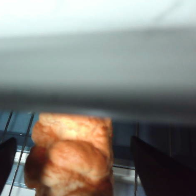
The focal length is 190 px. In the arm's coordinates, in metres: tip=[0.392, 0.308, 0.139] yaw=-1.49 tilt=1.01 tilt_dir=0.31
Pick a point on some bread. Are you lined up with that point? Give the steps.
Bread: pixel (72, 161)
Going straight down, the gripper lands at: (74, 142)
Gap right in the picture: about 0.006 m
Gap up in the picture: about -0.018 m
Picture right, in the arm's axes = (cos(yaw), sin(yaw)) = (cos(-1.49), sin(-1.49)) = (0.081, -0.997)
Picture up, in the arm's axes = (-sin(yaw), cos(yaw)) = (0.997, 0.081)
Move = gap right * picture right + gap up * picture up = 0.006 * (0.081, -0.997) + (-0.018) * (0.997, 0.081) = (-0.017, -0.007) m
Goal = tip + move = (0.392, 0.308) + (-0.017, -0.007) = (0.375, 0.301) m
Length of the move = sqrt((-0.017)^2 + (-0.007)^2) = 0.018 m
Lined up (within 0.02 m)? 0.018 < 0.02, so yes
